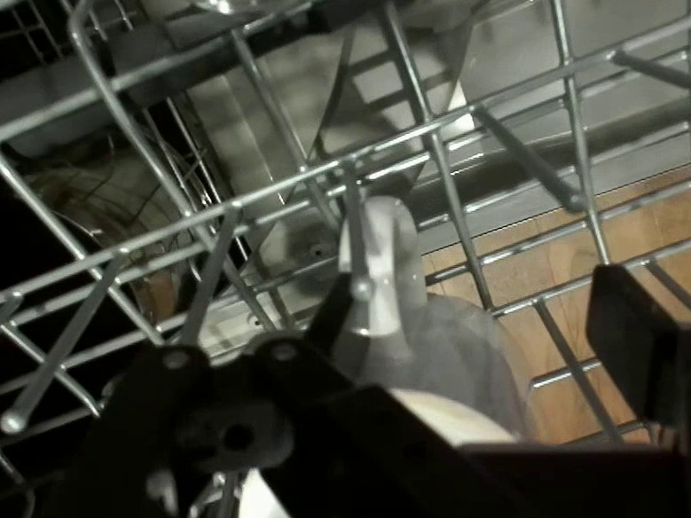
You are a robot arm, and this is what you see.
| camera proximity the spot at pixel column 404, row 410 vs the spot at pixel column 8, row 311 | the spot at pixel column 404, row 410 |
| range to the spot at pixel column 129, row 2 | 58.2 cm |
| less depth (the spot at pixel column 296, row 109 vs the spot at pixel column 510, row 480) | the spot at pixel column 510, row 480 |
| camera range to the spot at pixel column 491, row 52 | 60.9 cm |
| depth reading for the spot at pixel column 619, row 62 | 18.9 cm |
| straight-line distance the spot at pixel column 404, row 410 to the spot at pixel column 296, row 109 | 55.7 cm |
